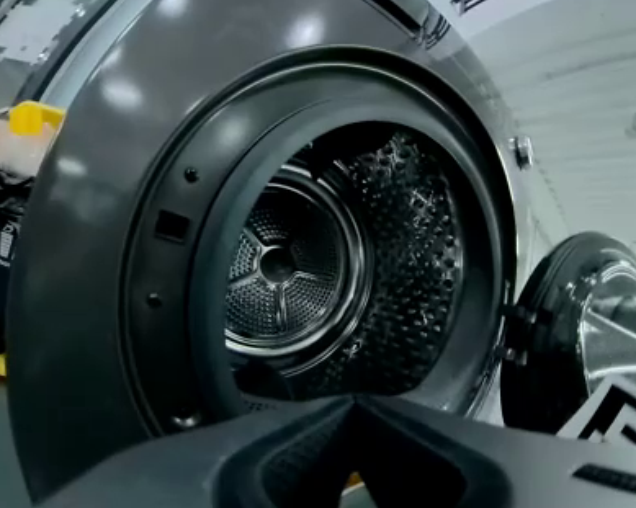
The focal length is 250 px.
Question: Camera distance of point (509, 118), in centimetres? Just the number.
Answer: 30.8

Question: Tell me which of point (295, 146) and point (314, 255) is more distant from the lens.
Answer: point (314, 255)

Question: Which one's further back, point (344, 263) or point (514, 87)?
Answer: point (514, 87)

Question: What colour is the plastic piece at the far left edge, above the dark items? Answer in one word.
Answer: Yellow

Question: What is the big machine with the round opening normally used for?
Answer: Washing or drying clothes

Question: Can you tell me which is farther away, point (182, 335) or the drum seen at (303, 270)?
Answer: drum seen at (303, 270)

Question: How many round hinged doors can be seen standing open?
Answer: Just one

